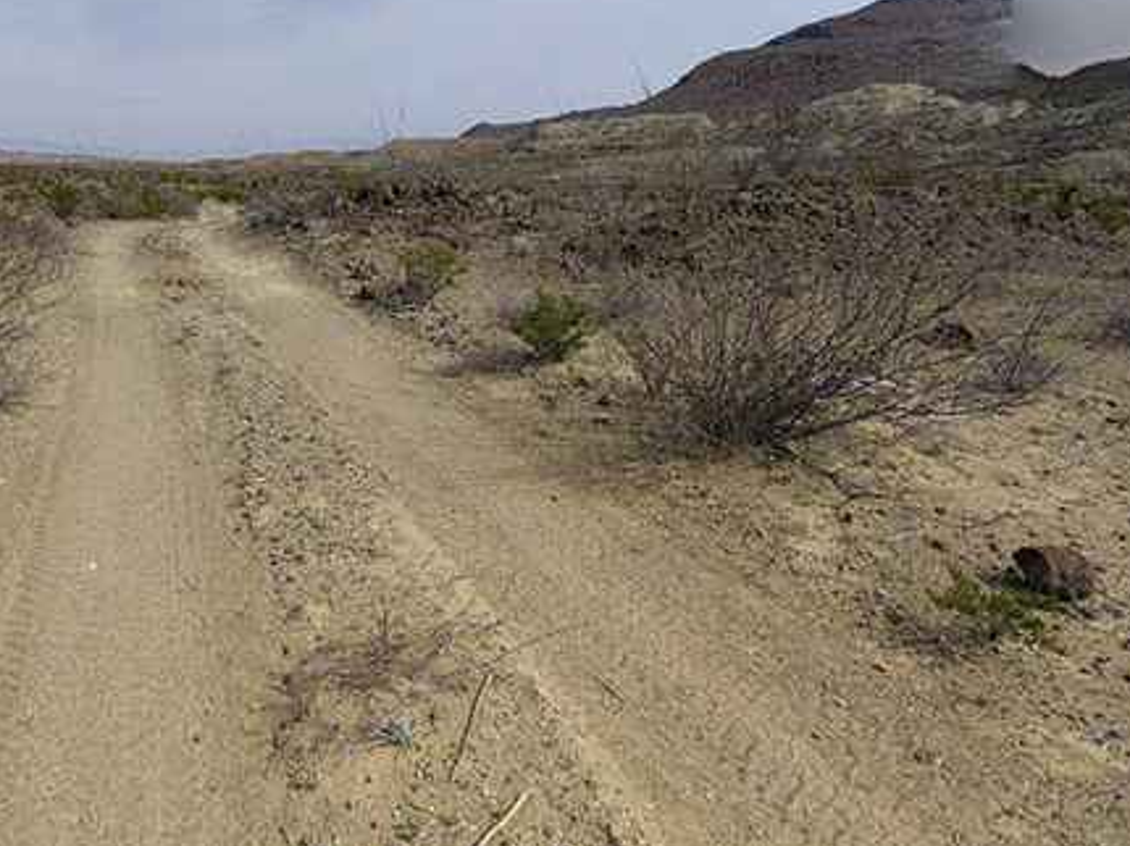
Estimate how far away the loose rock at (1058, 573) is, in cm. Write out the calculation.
Edges: (1010, 563), (1097, 579)
Physical span ≈ 36.3 cm
Apparent span = √((1097 - 1010)² + (579 - 563)²) = 88 px
Focal length ≈ 880 px
Distance = focal length × physical span / apparent span = 880 × 36.3 / 88 = 363.0 cm
